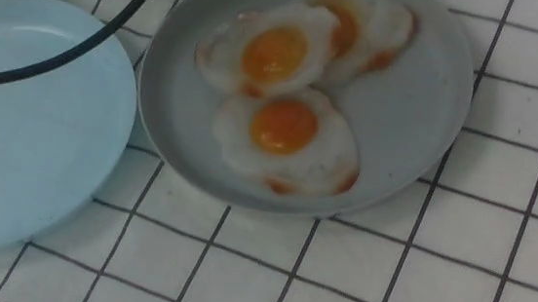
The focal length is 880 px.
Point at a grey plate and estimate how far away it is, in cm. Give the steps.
Location: (401, 104)
Endpoints: (139, 85), (471, 85)
Size in pixels = 471 - 139 = 332 px
Actual size ~ 18.6 cm
Depth = focal length * actual size / size in pixels = 880 * 18.6 / 332 = 49.3 cm
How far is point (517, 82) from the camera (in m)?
0.499
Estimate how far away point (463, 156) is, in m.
0.481
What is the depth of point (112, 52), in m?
0.547
